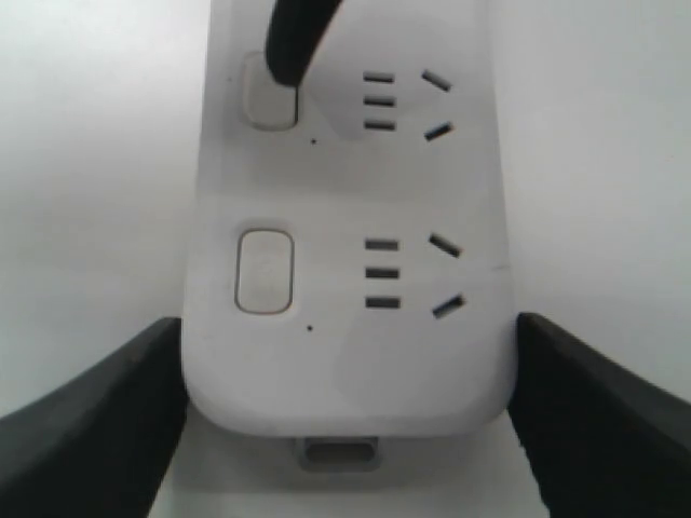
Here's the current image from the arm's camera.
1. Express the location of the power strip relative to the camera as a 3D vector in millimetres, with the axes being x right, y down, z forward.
[1, 24, 105]
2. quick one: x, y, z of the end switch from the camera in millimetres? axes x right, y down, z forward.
[-16, 7, 107]
